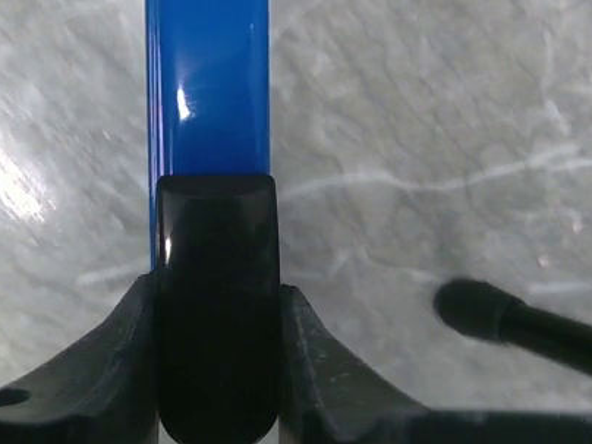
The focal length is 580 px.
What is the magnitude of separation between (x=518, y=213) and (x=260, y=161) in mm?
99

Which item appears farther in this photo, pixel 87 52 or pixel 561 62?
pixel 561 62

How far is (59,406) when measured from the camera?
68 millimetres

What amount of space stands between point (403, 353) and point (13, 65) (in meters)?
0.152

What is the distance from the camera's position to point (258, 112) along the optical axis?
0.461ft

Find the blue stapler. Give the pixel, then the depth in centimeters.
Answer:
(211, 47), 13.6 centimeters

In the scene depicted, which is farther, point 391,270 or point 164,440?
point 391,270

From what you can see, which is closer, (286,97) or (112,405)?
(112,405)

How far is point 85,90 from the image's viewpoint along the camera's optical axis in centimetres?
15.8

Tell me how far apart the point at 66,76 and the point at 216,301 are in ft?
0.267

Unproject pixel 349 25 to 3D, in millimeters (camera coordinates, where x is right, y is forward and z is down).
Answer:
(15, 169, -57)

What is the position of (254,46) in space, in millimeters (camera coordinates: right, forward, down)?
(-10, 139, -43)

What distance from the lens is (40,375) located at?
0.269 feet

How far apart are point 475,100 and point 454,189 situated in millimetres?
28

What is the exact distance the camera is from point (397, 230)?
0.188 meters

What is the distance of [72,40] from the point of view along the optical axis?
15.4cm

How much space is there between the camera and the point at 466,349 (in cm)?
20.5

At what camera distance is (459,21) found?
17.6 centimetres
